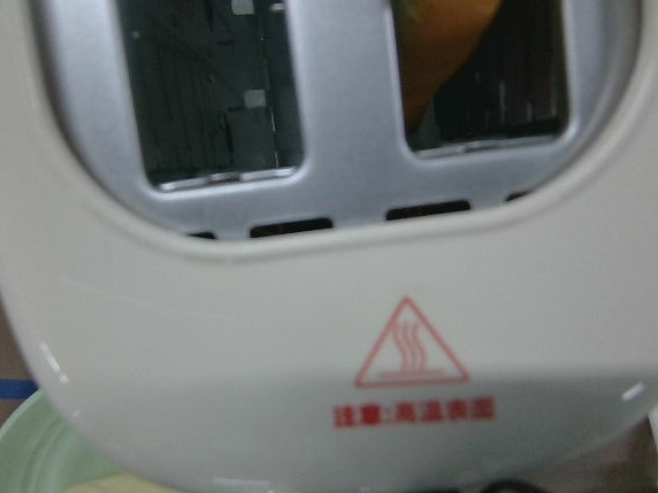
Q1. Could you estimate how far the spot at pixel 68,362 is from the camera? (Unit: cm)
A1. 8.5 cm

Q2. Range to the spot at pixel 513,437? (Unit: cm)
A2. 8.6 cm

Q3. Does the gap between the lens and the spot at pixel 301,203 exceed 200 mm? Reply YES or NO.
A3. NO

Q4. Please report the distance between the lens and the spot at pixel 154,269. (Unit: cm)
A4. 8.2 cm

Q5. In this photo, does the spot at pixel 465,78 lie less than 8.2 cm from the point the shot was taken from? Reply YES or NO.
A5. NO

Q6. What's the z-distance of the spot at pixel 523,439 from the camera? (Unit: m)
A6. 0.086 m

